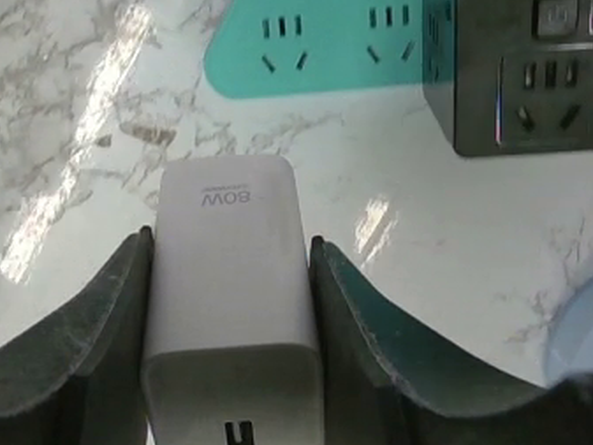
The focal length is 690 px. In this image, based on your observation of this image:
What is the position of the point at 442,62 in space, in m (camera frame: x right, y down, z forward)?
(0.049, -0.054, 0.231)

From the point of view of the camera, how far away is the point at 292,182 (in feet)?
0.500

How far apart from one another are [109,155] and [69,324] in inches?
9.11

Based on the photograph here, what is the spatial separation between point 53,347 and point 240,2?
0.661 ft

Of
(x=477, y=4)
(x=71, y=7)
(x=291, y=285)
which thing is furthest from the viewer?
(x=71, y=7)

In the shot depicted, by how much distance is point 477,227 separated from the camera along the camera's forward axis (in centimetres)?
32.0

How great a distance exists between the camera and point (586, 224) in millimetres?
319

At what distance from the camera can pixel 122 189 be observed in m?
0.320

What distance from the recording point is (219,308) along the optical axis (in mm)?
122

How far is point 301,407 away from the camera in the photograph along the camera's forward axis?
124 millimetres

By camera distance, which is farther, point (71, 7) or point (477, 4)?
point (71, 7)

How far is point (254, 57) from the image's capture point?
0.887 feet

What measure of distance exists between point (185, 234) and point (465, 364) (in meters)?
0.069

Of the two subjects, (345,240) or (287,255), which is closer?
(287,255)

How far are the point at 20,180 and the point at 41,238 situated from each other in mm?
30

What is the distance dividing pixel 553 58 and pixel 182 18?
16.1 cm

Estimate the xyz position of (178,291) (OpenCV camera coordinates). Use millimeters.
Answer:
(-22, 12, 126)

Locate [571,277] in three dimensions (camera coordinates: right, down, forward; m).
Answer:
(0.124, 0.024, 0.325)

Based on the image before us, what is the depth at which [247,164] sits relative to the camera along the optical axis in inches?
6.09

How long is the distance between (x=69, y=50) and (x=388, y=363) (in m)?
0.266

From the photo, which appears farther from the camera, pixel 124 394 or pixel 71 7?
pixel 71 7

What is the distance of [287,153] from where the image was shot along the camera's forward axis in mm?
314

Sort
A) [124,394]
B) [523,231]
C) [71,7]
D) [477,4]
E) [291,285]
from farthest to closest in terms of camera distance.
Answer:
[523,231]
[71,7]
[477,4]
[291,285]
[124,394]
